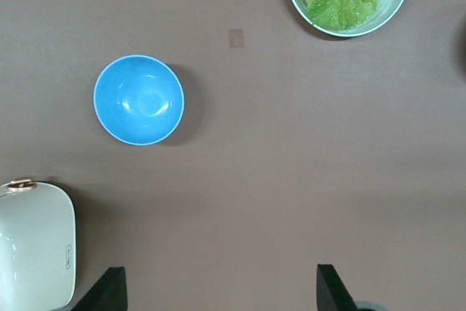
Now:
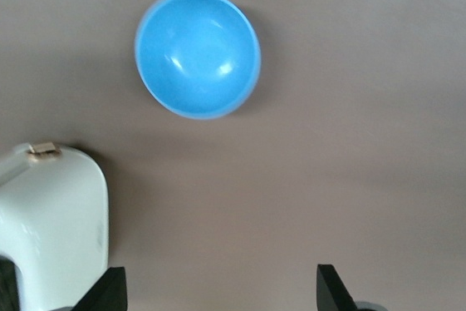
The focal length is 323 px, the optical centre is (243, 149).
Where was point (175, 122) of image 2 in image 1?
[130, 154]
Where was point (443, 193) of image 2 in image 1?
[353, 194]
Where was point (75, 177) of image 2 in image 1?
[47, 201]
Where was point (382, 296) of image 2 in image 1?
hidden
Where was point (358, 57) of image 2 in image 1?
[264, 93]
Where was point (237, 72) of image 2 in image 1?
[173, 111]
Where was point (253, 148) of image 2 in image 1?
[194, 170]
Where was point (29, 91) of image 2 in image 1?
[12, 139]
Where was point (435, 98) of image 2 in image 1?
[328, 118]
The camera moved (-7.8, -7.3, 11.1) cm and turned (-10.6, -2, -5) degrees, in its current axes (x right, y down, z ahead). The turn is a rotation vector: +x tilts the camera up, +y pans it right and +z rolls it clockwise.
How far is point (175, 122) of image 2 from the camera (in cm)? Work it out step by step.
Same point in image 1: (130, 154)
Lens distortion: small
Corrected for the turn = (130, 154) rotated by (10.6, 2, 5) degrees = (143, 85)
Parallax in y = 85 − 122 = -37 px
Pixels from centre = 85 − 149 = -64 px
Depth = (focal length × move down − pixels from centre × move ahead) / parallax = (323 × (-7.3) − (-64) × 11.1) / (-37) = (-2357.9 − (-710.4)) / (-37) = -1647.5 / (-37) = 44.5 cm
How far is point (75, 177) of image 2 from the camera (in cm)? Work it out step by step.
Same point in image 1: (47, 201)
Lens distortion: small
Corrected for the turn = (47, 201) rotated by (10.6, 2, 5) degrees = (62, 124)
Parallax in y = 124 − 177 = -53 px
Pixels from centre = 124 − 149 = -25 px
Depth = (focal length × move down − pixels from centre × move ahead) / parallax = (323 × (-7.3) − (-25) × 11.1) / (-53) = (-2357.9 − (-277.5)) / (-53) = -2080.4 / (-53) = 39.3 cm
